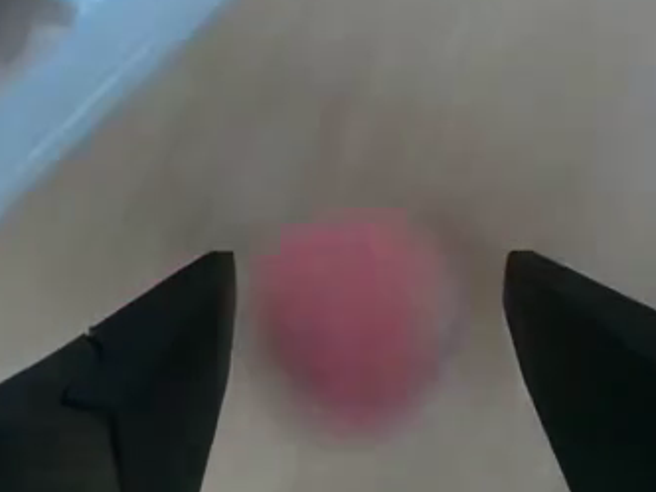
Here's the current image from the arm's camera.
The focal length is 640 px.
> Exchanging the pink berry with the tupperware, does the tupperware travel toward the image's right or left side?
right
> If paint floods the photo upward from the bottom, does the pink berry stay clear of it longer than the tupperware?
no
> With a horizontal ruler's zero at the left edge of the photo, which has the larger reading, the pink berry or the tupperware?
the pink berry
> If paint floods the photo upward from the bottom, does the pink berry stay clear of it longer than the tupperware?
no
